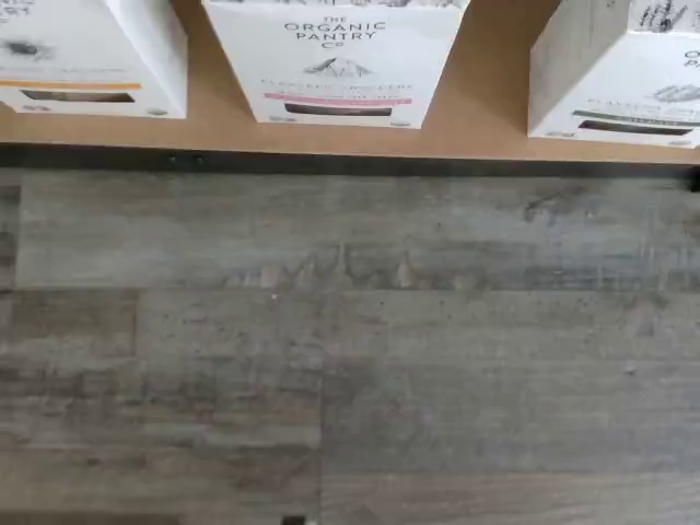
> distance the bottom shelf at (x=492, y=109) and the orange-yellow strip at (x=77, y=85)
28.1 centimetres
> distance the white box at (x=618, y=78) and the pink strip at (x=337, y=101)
16.5 centimetres
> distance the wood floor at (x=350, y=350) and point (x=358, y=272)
6.3 centimetres
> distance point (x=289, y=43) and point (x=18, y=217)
32.1 centimetres
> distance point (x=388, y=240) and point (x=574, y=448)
22.2 centimetres
